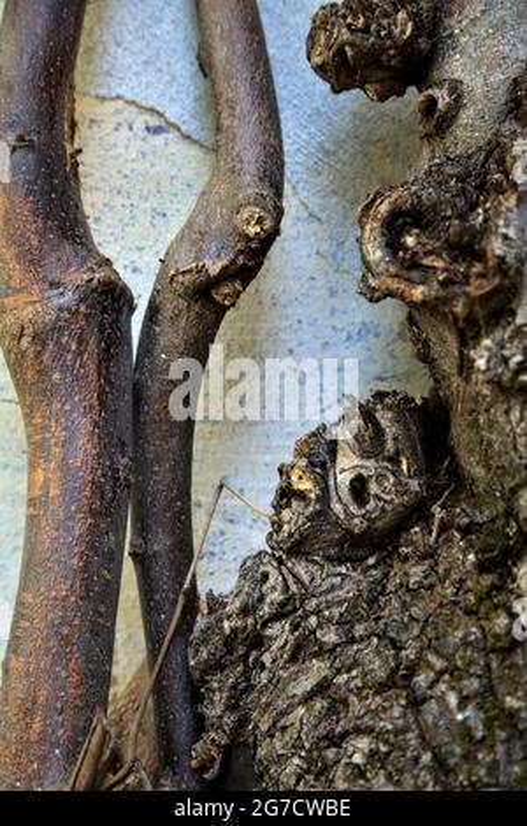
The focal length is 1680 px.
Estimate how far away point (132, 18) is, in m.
0.765
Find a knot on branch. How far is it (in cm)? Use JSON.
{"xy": [353, 480], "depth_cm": 60.8}
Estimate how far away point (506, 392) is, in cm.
56.6
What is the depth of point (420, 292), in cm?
56.9
